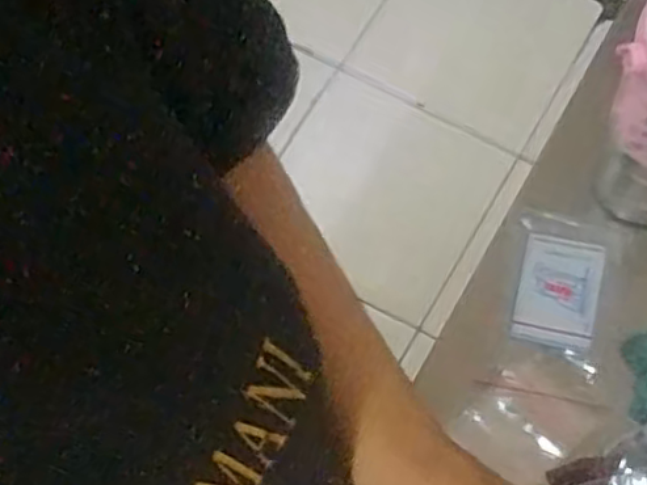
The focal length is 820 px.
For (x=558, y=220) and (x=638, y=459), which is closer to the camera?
(x=638, y=459)

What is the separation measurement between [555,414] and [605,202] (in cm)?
18.2

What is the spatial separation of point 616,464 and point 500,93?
1221 millimetres

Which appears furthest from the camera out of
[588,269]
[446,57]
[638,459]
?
[446,57]

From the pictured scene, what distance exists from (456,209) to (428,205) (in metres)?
0.062

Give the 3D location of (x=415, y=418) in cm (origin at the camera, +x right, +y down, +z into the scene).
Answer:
(4.2, 7.8, 35.5)

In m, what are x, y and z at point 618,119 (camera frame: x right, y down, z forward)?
(0.200, -0.082, 0.547)

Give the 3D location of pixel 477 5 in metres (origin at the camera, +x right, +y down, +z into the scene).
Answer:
(0.330, -0.483, 1.767)

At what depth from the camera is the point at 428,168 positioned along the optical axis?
1731 mm

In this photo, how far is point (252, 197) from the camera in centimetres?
40.1

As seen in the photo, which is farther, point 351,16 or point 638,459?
point 351,16

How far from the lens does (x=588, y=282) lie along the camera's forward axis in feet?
1.941

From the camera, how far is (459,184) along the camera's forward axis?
170.3cm

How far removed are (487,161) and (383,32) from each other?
372mm

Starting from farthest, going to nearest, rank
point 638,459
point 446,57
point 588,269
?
point 446,57, point 588,269, point 638,459

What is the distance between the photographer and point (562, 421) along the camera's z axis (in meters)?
0.563

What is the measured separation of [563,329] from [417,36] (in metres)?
1.295

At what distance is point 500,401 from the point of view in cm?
57.8

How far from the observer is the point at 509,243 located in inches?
24.38

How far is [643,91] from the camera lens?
0.507 metres

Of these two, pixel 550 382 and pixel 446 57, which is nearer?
pixel 550 382

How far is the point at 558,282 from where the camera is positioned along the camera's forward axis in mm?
597

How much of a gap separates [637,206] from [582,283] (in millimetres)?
75
